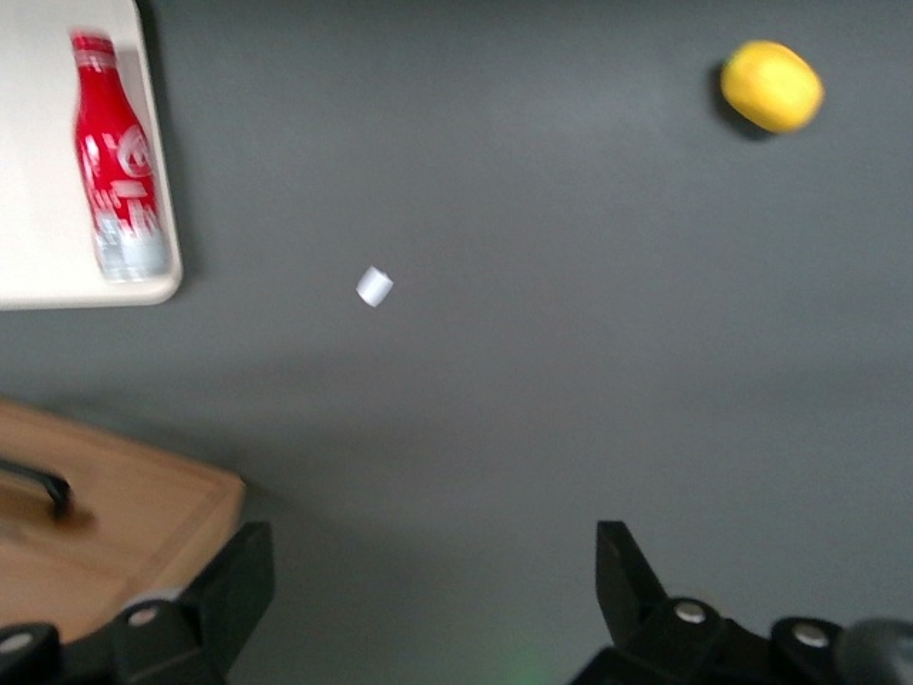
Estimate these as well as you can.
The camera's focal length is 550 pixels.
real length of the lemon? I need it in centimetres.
8.8

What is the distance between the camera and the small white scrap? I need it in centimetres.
51.1

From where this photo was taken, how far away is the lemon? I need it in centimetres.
43.4

